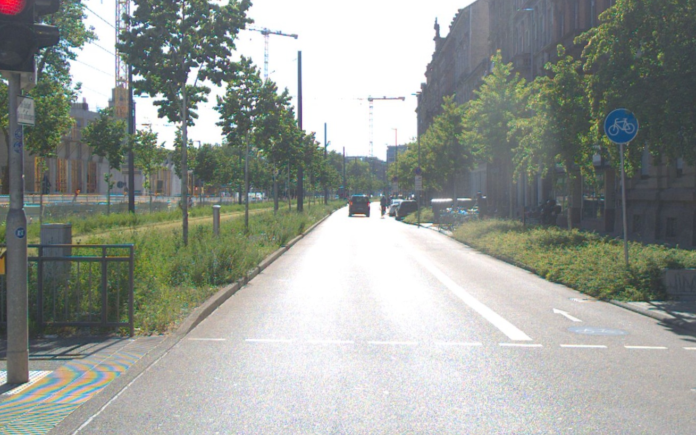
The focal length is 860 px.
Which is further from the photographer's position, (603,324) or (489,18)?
(489,18)

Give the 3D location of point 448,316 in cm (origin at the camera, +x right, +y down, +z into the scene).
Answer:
(138, 129, 1177)

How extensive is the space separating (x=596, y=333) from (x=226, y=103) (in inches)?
713

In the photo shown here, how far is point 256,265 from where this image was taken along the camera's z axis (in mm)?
15815

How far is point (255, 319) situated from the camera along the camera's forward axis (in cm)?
1107

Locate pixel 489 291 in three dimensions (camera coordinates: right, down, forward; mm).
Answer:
(2513, 1260, 15227)

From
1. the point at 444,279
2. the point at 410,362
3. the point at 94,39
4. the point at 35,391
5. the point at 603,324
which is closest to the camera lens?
the point at 35,391

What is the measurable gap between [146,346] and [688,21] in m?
11.0

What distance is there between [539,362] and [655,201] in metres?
23.9

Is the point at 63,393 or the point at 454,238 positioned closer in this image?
the point at 63,393

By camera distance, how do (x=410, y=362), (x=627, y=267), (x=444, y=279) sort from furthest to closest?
(x=444, y=279)
(x=627, y=267)
(x=410, y=362)

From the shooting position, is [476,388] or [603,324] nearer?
[476,388]

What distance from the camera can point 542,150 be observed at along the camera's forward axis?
2581 cm

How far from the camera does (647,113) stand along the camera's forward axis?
14.8m

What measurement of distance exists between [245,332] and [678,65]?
8.81 meters

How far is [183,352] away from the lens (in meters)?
8.59

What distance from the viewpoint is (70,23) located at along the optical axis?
63544 mm

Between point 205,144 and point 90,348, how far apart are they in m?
69.0

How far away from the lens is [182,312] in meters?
11.0

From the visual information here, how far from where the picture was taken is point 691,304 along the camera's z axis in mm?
12916

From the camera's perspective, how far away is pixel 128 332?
380 inches

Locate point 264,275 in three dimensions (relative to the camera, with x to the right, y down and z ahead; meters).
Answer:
(-1.68, 1.10, 17.38)

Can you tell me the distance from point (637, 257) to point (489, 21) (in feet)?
186
